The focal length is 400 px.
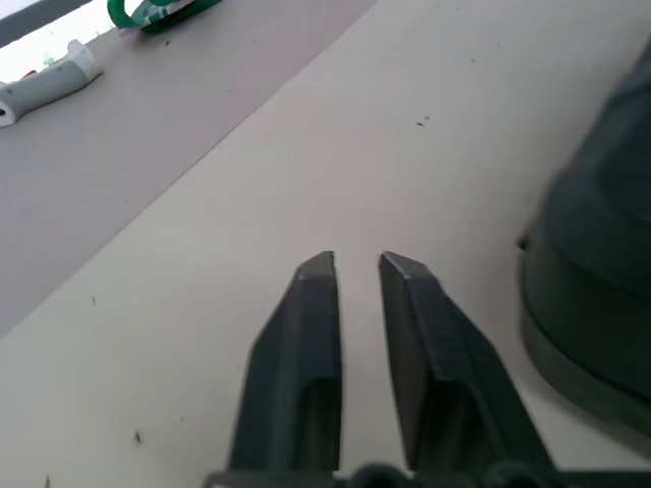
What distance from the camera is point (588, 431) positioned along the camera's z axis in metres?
0.104

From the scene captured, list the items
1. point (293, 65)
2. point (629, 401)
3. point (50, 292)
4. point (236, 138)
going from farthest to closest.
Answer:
1. point (293, 65)
2. point (236, 138)
3. point (50, 292)
4. point (629, 401)

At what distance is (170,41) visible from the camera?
441 mm

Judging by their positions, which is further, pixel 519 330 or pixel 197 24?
pixel 197 24

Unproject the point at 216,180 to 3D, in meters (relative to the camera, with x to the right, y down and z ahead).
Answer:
(-0.061, -0.037, 0.228)

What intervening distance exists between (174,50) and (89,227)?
268mm

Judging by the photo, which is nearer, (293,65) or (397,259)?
(397,259)

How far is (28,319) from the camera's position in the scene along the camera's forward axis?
19.0 cm

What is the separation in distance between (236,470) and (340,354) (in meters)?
0.022

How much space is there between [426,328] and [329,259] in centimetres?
2.8

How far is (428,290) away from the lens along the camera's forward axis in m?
0.075

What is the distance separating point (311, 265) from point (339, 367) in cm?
2.9

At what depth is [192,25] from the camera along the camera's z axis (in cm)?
45.6

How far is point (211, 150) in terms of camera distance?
10.00 inches

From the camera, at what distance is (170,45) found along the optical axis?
430 mm

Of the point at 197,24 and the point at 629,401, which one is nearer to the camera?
the point at 629,401

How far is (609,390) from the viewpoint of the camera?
0.102 m

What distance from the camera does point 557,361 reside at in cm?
11.0

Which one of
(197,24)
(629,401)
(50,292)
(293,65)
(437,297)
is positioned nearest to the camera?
(437,297)

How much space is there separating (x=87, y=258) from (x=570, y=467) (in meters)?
0.222

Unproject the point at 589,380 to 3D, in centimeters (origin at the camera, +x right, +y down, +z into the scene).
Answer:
(6.9, 3.6, 10.5)

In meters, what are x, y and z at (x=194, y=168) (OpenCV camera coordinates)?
(-0.079, -0.047, 0.246)
